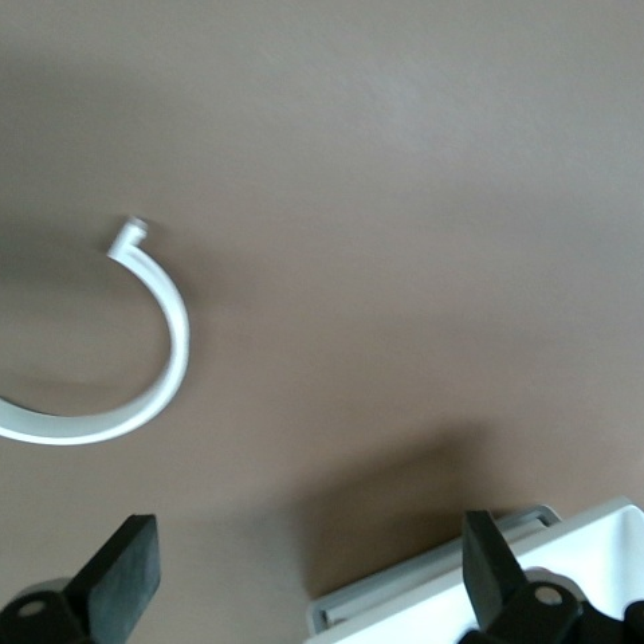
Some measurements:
To be level with the white C-shaped clip @ column 153, row 401, the gripper must still advance 8.6 inches.
I need to move sideways to line up with the white C-shaped clip @ column 153, row 401, and the move is 5.2 inches to the left.
